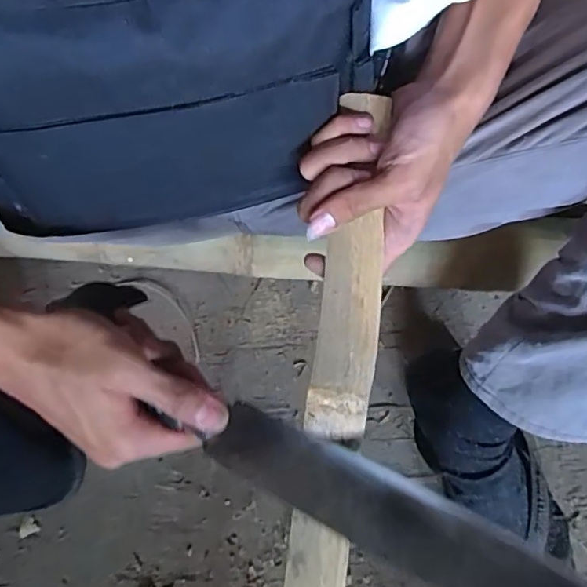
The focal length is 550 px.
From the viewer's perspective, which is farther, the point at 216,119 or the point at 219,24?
the point at 216,119

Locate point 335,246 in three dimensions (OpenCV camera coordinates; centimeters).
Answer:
(2.5, -2.8, 31.5)

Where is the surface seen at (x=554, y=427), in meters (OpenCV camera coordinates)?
(0.195, 0.098, 0.406)

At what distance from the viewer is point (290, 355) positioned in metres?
0.593

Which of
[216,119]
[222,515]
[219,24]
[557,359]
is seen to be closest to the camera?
[219,24]

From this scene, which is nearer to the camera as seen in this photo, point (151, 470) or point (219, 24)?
point (219, 24)

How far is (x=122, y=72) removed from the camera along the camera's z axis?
265 mm

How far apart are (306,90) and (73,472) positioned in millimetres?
436

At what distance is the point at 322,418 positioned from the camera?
1.007ft

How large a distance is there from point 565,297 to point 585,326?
0.023 metres

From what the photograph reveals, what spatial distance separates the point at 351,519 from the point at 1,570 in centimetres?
41.9

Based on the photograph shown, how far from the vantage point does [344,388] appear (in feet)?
1.003

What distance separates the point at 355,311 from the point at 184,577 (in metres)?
0.353

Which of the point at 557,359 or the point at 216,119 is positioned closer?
the point at 216,119

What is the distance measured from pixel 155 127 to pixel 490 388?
0.305 meters

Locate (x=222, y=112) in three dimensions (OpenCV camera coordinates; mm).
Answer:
(-36, -95, 286)

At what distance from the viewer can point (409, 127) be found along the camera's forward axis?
287mm

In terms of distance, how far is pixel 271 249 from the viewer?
1.781 ft

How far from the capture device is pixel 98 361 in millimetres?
287

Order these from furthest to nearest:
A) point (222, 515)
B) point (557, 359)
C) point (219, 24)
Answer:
point (222, 515) → point (557, 359) → point (219, 24)

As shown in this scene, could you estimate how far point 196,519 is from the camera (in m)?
0.546

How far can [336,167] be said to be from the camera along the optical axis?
310 millimetres

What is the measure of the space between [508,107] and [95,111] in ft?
0.741
